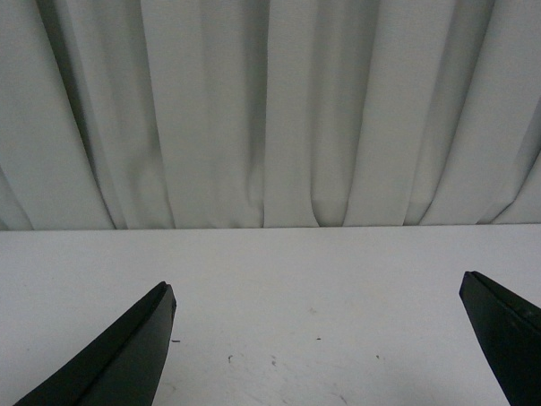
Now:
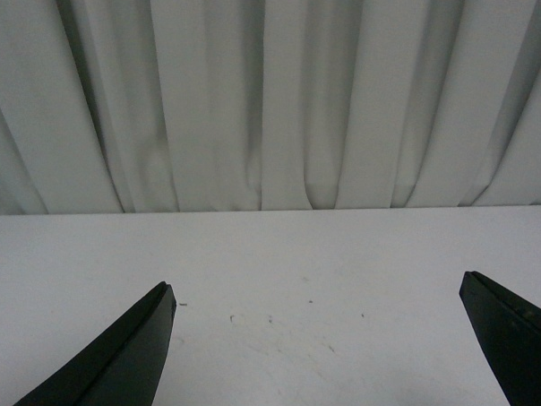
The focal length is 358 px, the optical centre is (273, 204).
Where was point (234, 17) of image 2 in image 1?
[235, 16]
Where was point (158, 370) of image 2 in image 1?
on the gripper
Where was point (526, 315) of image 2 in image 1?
on the gripper
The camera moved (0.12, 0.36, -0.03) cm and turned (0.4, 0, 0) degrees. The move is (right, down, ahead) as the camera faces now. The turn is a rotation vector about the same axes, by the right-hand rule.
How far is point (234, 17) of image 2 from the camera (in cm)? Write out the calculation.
Match in image 1: (235, 16)
Lens distortion: small
With the camera's turn undone = (235, 16) rotated by (-0.4, 0, 0) degrees = (235, 19)
Shift in y = 19 - 17 = 2 px, too small to triangulate
Depth by eye ≈ 40.8 cm
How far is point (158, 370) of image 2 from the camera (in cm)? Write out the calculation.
Match in image 1: it moves with the camera, so can't triangulate
Depth by eye ≈ 7.5 cm
